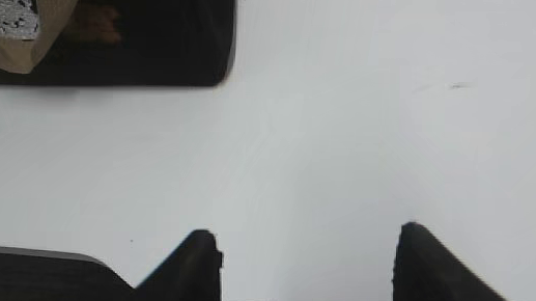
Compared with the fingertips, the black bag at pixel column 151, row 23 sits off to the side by 9.7 cm left.
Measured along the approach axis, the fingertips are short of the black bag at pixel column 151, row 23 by 24.0 cm.
